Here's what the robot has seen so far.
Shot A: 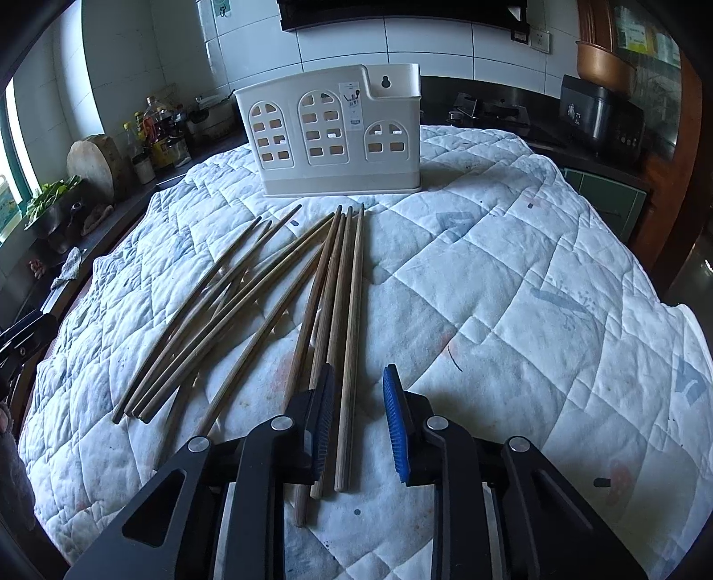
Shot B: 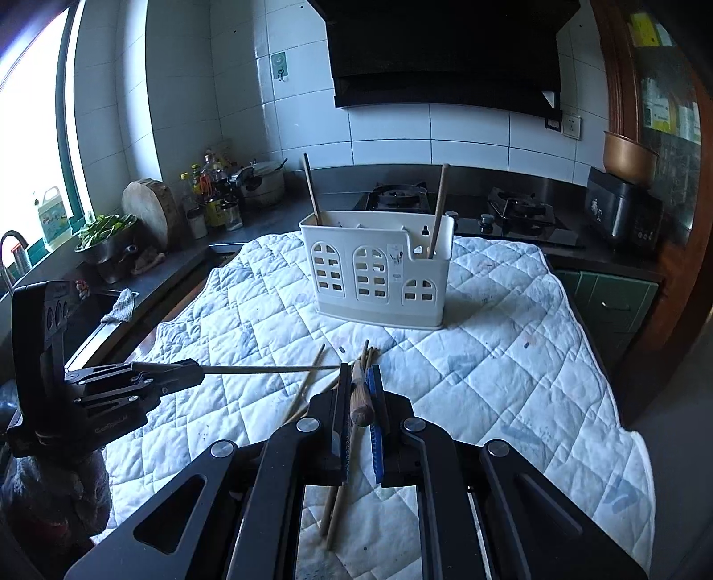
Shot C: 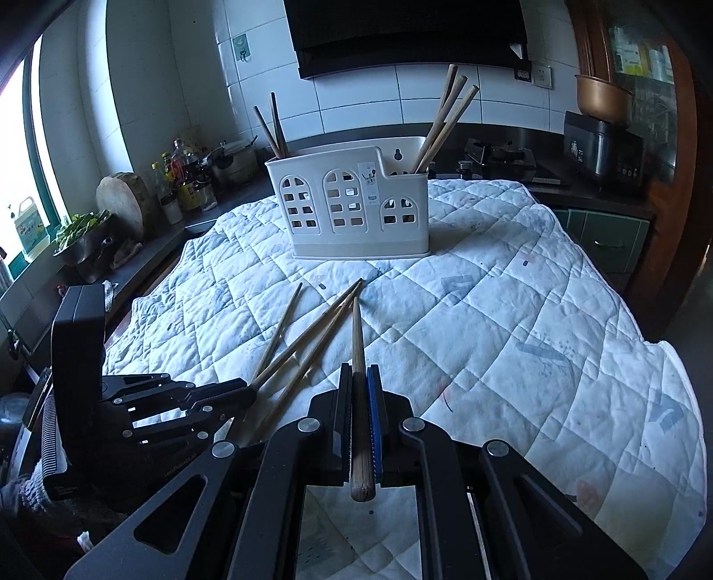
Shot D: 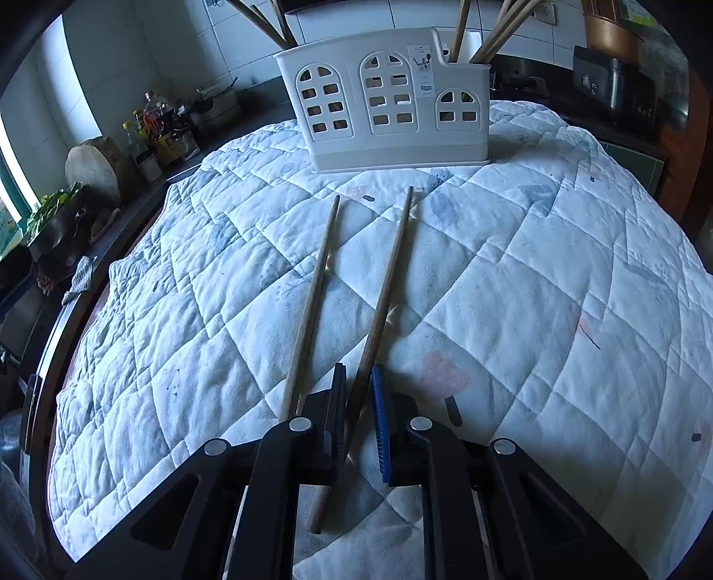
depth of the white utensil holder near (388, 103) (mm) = 196
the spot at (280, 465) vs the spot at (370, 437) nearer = spot at (280, 465)
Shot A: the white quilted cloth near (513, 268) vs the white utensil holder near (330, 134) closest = white quilted cloth
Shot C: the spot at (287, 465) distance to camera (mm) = 63
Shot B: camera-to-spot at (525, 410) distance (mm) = 245
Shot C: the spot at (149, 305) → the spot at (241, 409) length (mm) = 305
